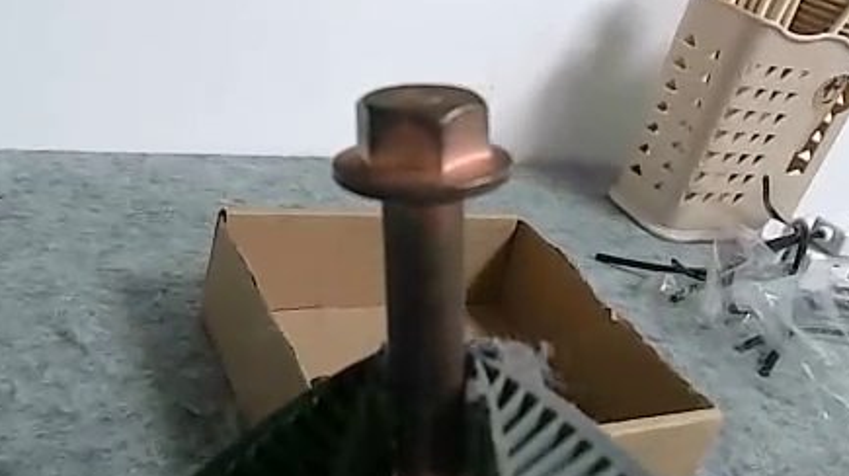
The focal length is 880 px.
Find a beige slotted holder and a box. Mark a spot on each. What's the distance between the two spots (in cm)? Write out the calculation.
Beige slotted holder: at (752, 102), depth ≈ 58.3 cm
Box: at (295, 277), depth ≈ 38.9 cm
Offset in the image plane ≈ 28.8 cm
Depth offset = 58.3 − 38.9 = 19.4 cm
Straight-line distance = √(offset in the image plane² + depth offset²) = √(28.8² + 19.4²) = 34.7 cm
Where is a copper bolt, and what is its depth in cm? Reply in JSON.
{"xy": [422, 158], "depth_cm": 10.2}
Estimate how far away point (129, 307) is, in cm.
37.0
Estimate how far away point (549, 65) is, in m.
0.631
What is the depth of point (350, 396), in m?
0.116
